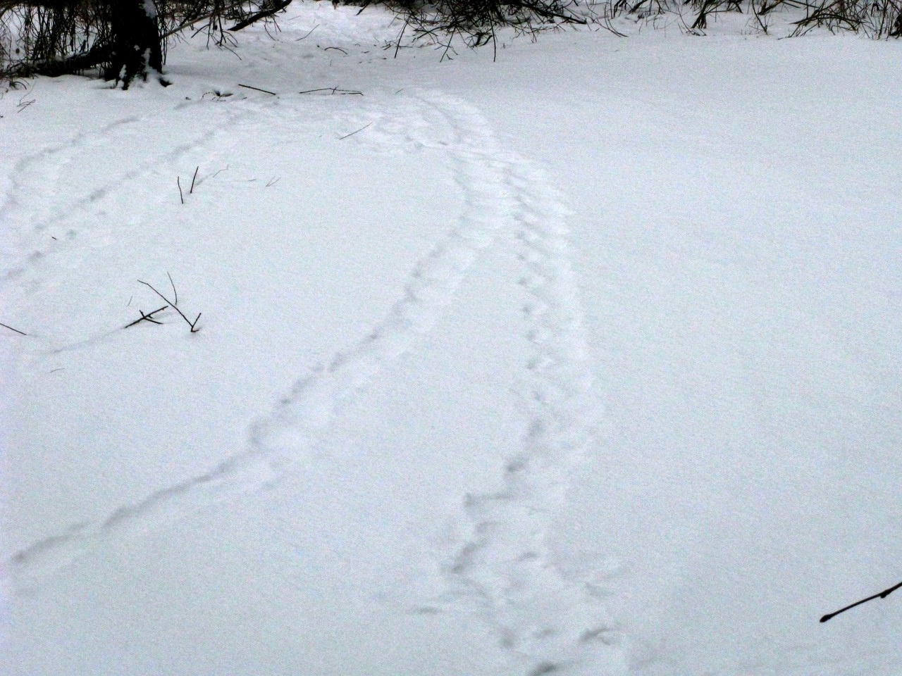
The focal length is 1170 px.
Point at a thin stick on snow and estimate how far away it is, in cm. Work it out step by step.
Location: (175, 308)
Endpoints: (138, 279), (199, 329)
Span in pixels = √((199 − 138)² + (329 − 279)²) = 79 px
Real span ≈ 30.0 cm
Depth = focal length × real span ÷ span in pixels = 1170 × 30.0 ÷ 79 = 444.3 cm
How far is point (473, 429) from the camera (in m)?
3.94
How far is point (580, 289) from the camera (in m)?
4.72
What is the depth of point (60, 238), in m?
5.10
